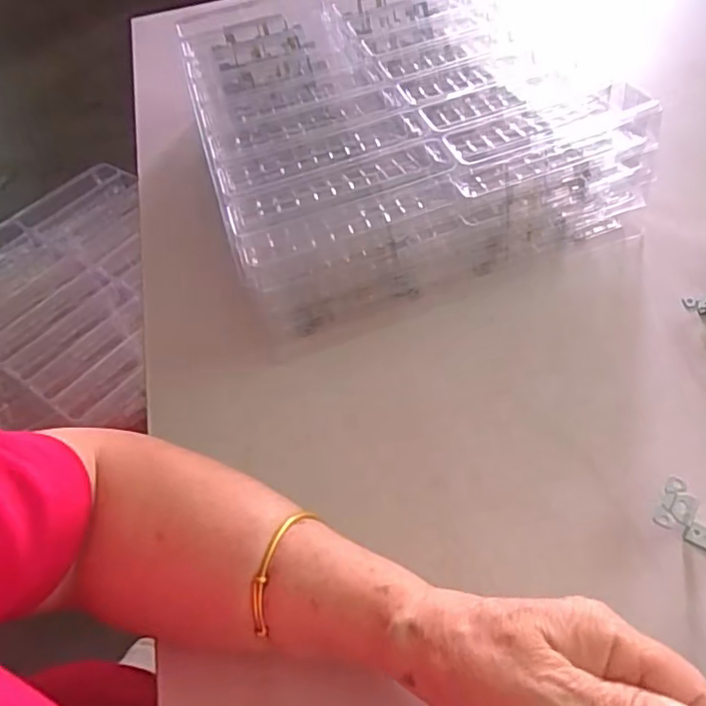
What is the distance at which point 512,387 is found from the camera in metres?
0.44

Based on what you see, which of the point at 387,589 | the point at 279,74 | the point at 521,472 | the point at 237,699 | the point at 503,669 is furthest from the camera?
the point at 279,74

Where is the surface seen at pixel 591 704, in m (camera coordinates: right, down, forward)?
(0.094, 0.136, 0.241)

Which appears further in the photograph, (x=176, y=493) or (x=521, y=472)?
(x=521, y=472)

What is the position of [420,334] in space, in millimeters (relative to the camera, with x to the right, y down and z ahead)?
(56, -16, 488)

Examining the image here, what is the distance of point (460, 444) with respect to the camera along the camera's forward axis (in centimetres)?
42.3

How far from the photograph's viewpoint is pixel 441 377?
458 millimetres

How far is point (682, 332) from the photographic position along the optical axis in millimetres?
445

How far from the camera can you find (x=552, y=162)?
17.87 inches

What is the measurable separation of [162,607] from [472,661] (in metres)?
0.17

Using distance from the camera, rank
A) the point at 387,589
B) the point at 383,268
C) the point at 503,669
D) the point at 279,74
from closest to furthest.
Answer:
the point at 503,669, the point at 387,589, the point at 383,268, the point at 279,74

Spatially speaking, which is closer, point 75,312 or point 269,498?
point 269,498

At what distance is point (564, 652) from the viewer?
0.25 metres

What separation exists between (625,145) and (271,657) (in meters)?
0.43

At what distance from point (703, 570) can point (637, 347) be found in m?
0.17

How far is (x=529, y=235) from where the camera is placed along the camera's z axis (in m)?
0.50

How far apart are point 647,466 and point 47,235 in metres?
0.90

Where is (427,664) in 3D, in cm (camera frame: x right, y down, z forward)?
(3.4, 13.4, 27.6)

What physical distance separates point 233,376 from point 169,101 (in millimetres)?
425

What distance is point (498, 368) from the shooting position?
45.5 cm

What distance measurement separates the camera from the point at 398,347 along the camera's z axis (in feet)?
1.59

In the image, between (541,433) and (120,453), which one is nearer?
(120,453)

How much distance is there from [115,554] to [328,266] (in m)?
0.23
